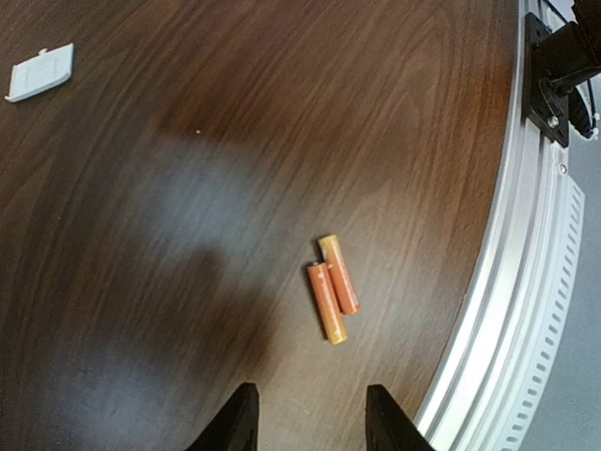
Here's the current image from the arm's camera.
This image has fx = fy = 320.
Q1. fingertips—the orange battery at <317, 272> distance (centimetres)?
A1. approx. 7.7 cm

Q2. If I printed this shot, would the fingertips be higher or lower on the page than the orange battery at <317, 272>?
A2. lower

